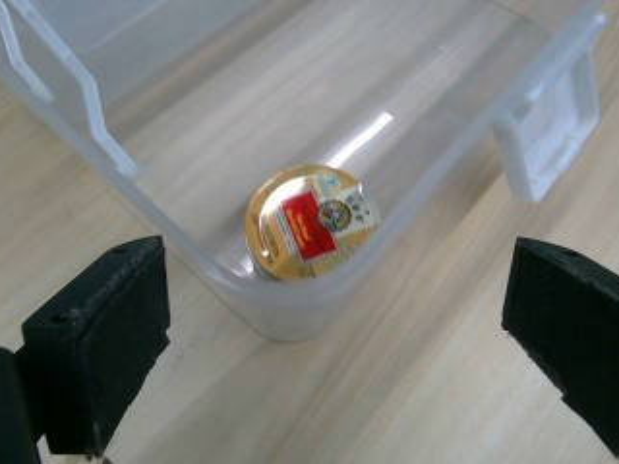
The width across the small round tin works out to 69 mm.
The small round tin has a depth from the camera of 217 mm.
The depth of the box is 286 mm.
